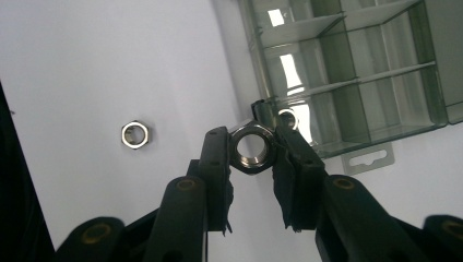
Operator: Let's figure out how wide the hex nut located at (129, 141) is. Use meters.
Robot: 0.021 m wide.
